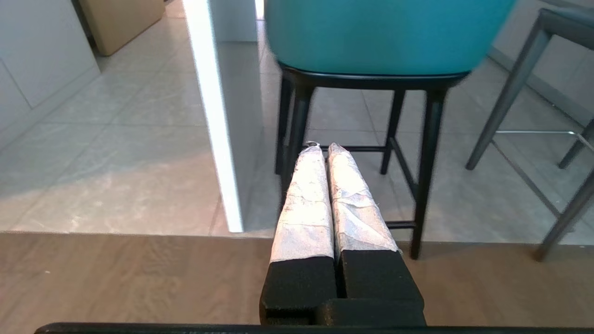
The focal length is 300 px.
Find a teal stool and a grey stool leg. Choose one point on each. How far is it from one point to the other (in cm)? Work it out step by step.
Teal stool: pixel (399, 45), depth ≈ 46.6 cm
Grey stool leg: pixel (539, 37), depth ≈ 87.0 cm
Offset in the image plane ≈ 57.2 cm
Depth offset = 87.0 - 46.6 = 40.4 cm
Straight-line distance = √(offset in the image plane² + depth offset²) = √(57.2² + 40.4²) = 70.0 cm
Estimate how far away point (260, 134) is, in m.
1.305
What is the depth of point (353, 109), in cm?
156.4
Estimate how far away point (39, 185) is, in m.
1.090
